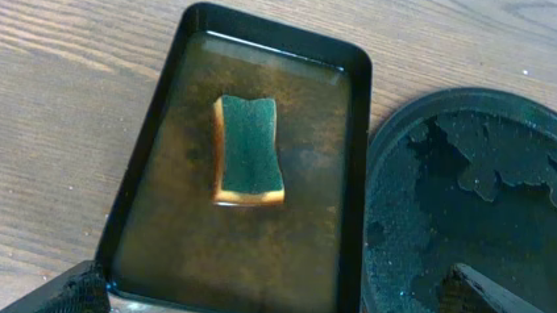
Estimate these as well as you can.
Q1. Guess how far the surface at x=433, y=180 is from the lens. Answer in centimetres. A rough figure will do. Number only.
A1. 42

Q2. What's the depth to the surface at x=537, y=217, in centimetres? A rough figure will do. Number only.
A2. 43

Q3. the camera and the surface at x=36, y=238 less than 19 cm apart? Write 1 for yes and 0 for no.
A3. 0

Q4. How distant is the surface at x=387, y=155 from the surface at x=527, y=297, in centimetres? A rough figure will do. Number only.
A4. 17

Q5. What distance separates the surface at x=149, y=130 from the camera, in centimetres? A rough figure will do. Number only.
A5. 35

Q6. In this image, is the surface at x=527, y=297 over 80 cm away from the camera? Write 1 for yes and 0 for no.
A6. 0

